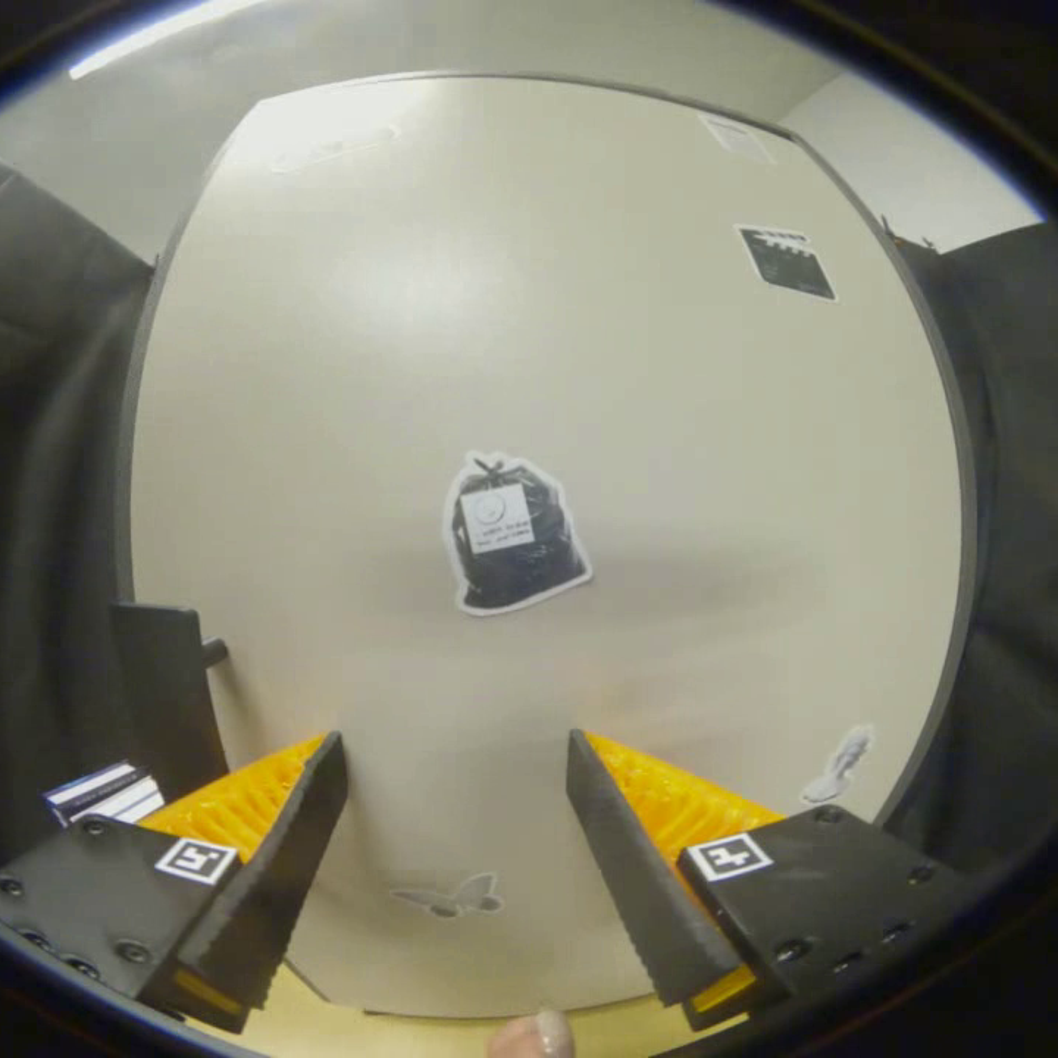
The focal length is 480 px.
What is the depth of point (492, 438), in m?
0.131
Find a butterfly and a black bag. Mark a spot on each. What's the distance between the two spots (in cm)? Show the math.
Butterfly: at (469, 901), depth ≈ 13.8 cm
Black bag: at (515, 570), depth ≈ 13.3 cm
Gap across the image ≈ 15.0 cm
Depth gap = 13.8 − 13.3 = 0.5 cm
Distance = √(gap across the image² + depth gap²) = √(15.0² + 0.5²) = 15.0 cm
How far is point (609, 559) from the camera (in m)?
0.132
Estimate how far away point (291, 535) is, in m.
0.134
